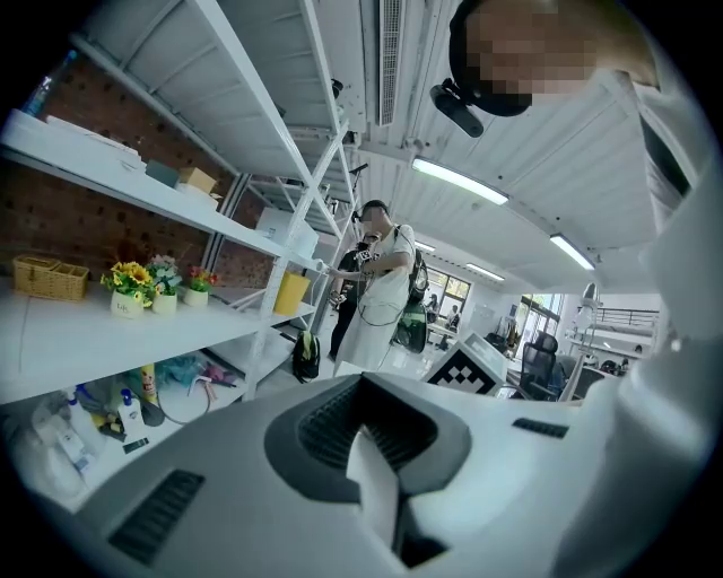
What's the depth of point x=231, y=227 in this frame? Reply in plain English.
=> Close to 1.6 feet.
How much distance separates the camera from point x=371, y=151? Reply in plain English.
=> 6.2 feet.
Compared to point x=375, y=141, how much farther from the lens is point x=502, y=250? Reply in plain English.
=> About 4.4 feet.
